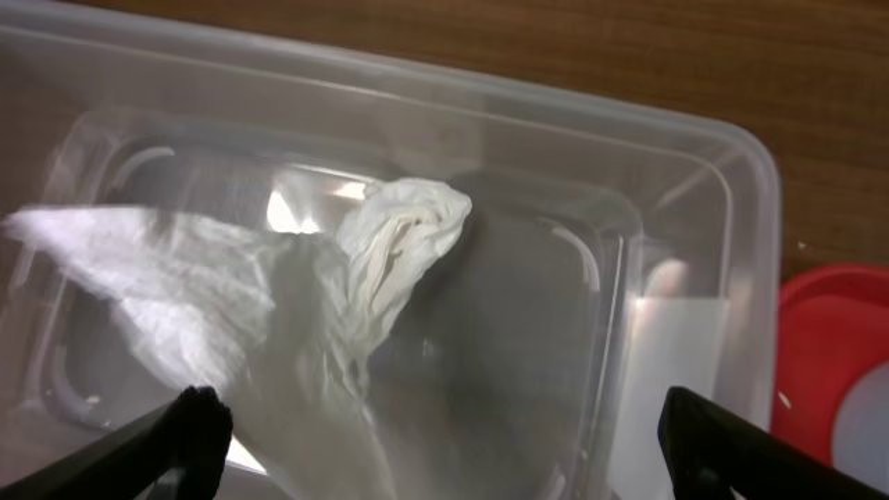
<question>The red tray at (835, 297) is how far from the camera? (Unit: metres) Format: JSON</question>
<answer>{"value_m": 0.221}</answer>
<question>Does the red tray at (835, 297) appear on the right-hand side relative to the gripper? Format: JSON</question>
<answer>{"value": true}</answer>
